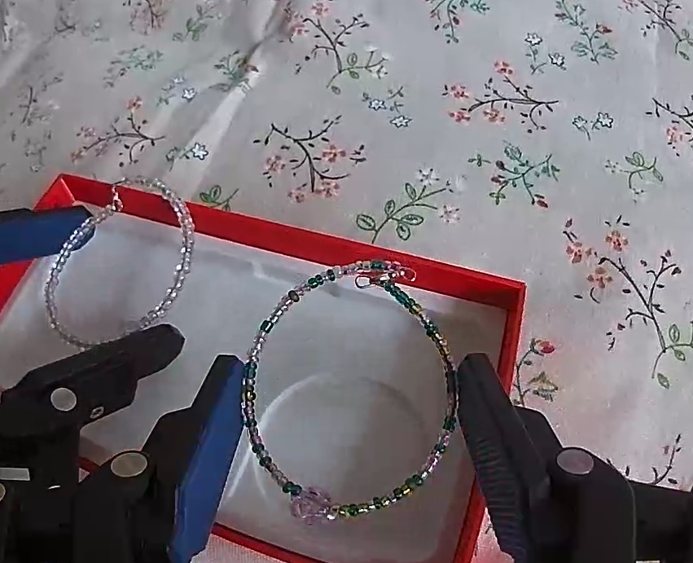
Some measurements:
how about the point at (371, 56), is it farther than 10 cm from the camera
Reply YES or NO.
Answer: YES.
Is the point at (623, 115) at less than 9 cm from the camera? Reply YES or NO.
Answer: NO.
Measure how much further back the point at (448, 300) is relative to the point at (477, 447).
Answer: Approx. 5.7 cm.
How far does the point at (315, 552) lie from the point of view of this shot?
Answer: Approx. 11.8 cm.
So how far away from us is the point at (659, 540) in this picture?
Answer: Approx. 6.2 cm.
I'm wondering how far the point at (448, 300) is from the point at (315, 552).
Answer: Approx. 8.6 cm.
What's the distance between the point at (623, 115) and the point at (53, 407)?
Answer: Approx. 28.5 cm.
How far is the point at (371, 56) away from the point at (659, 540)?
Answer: Approx. 26.9 cm.
